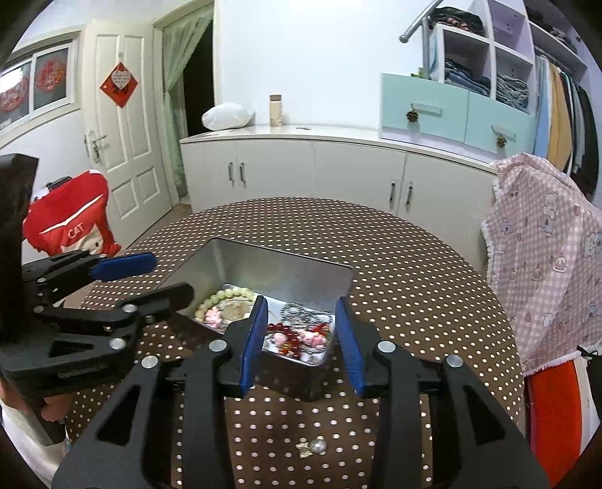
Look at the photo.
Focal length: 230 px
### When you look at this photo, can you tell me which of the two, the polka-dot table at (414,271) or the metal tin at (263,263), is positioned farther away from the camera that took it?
The polka-dot table, it's more distant.

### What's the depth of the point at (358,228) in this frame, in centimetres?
About 36.0 cm from the camera.

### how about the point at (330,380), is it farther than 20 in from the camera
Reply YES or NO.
NO.

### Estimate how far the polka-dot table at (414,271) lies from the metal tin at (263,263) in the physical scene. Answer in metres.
Roughly 0.189 m.

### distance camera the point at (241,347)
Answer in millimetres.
79 mm from the camera.

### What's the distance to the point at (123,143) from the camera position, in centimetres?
Close to 130.7 cm.

